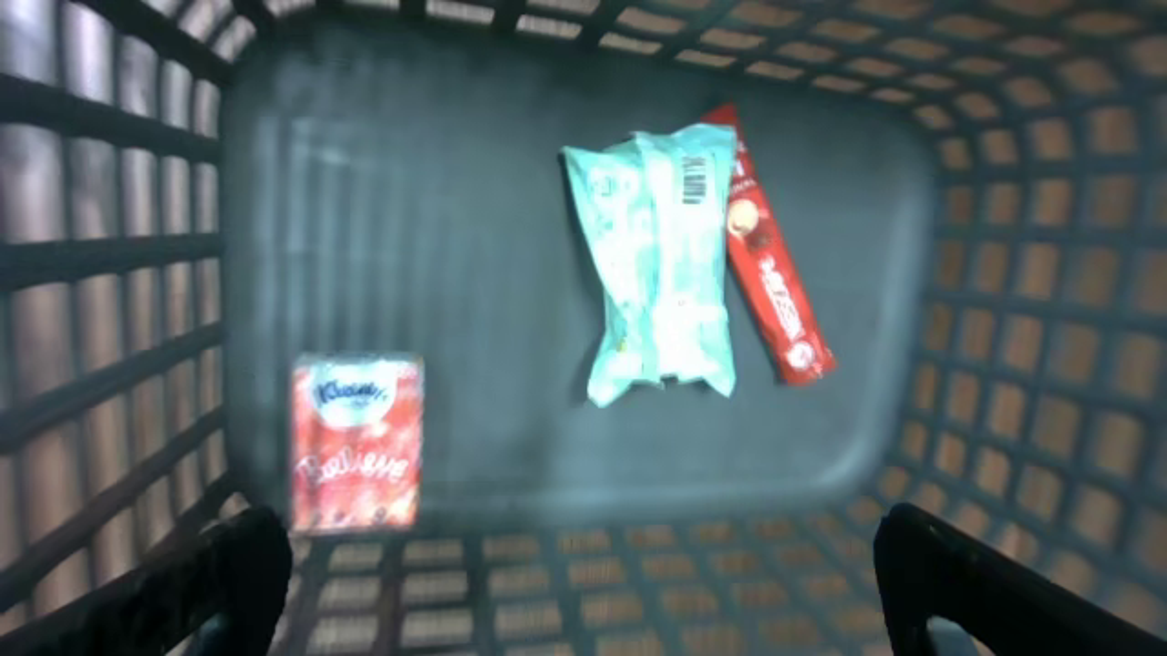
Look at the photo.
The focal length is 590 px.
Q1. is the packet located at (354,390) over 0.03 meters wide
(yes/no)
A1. Yes

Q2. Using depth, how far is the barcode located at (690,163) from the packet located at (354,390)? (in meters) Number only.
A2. 0.178

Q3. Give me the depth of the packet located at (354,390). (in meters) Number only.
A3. 0.246

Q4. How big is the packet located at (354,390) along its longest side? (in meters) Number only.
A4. 0.074

